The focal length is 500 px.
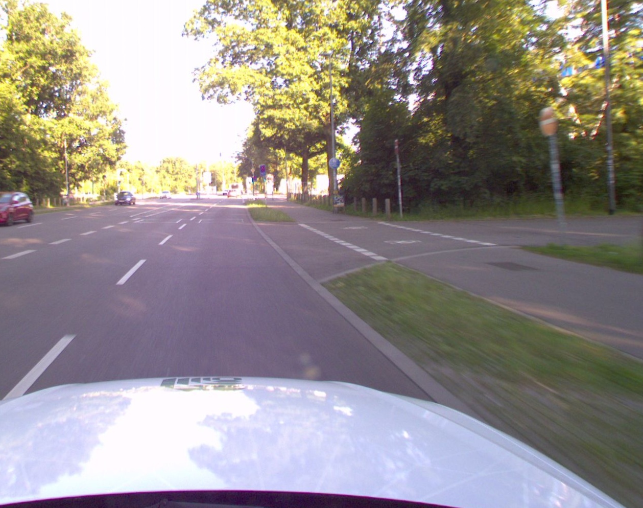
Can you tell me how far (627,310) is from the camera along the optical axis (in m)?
6.88

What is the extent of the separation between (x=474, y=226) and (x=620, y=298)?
11.2m

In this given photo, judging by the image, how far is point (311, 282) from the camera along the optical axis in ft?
28.1

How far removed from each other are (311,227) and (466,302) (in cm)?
1281

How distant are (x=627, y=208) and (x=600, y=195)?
0.95 m

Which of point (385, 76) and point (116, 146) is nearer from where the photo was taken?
point (385, 76)

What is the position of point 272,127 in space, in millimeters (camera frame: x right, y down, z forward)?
(-4106, -10258, 40228)

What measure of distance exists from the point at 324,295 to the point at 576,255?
19.3 feet

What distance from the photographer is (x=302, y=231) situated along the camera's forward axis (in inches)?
707

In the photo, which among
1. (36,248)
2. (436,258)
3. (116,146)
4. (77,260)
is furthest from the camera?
(116,146)

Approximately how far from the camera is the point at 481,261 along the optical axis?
10.6 metres

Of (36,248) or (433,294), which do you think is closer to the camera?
(433,294)

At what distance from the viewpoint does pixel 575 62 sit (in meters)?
25.6

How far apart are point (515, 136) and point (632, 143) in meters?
6.72

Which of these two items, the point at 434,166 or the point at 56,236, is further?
the point at 434,166

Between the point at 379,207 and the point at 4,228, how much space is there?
57.1ft

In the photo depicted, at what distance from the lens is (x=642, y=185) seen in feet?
74.6

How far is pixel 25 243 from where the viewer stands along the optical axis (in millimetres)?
12707

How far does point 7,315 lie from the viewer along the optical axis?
5.48 meters

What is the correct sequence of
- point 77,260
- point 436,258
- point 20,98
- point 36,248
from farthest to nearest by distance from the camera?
1. point 20,98
2. point 36,248
3. point 436,258
4. point 77,260

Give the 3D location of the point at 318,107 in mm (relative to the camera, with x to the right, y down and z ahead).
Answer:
(-381, -11284, 38712)

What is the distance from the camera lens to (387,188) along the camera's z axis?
78.6ft

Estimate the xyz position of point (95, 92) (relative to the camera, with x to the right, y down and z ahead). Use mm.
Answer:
(-24710, -17442, 48919)
